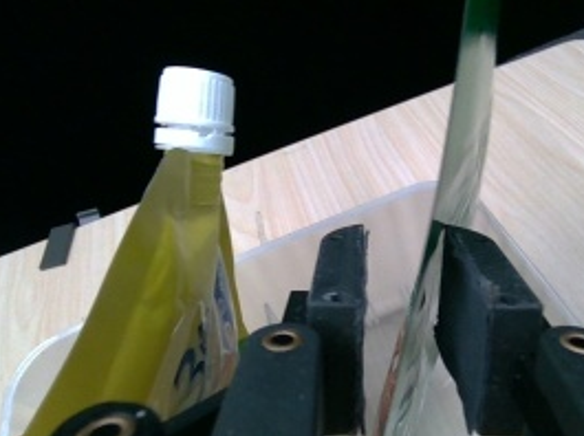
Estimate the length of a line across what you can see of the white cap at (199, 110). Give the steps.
Physical span ≈ 1.9 cm
Edge pixels: (156, 106), (233, 114)
Span in pixels = √((233 − 156)² + (114 − 106)²) = 77 px
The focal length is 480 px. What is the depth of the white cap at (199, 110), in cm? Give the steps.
Depth = focal length × physical span / span in pixels = 480 × 1.9 / 77 = 11.8 cm
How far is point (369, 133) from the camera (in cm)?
42.0
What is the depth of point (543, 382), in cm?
6.6
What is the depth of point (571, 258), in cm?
30.8
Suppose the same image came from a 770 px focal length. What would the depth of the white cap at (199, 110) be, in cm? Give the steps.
Depth = focal length × physical span / span in pixels = 770 × 1.9 / 77 = 19.0 cm
